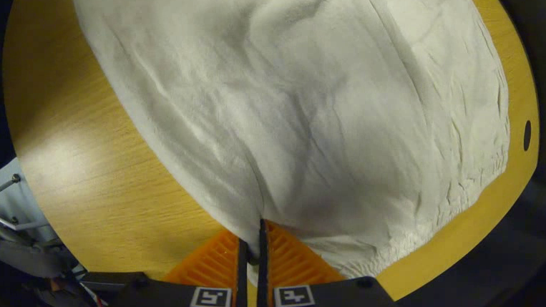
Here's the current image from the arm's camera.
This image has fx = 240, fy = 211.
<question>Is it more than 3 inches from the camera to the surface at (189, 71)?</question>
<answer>Yes</answer>
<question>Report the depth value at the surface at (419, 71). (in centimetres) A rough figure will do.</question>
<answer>About 13 centimetres</answer>
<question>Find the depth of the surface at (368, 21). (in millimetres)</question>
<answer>About 122 millimetres</answer>
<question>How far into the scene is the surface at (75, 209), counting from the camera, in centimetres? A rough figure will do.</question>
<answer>About 13 centimetres</answer>
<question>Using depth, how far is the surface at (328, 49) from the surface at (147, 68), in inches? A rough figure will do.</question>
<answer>About 4 inches</answer>
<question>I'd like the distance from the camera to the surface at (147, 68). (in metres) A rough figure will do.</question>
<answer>About 0.11 metres</answer>
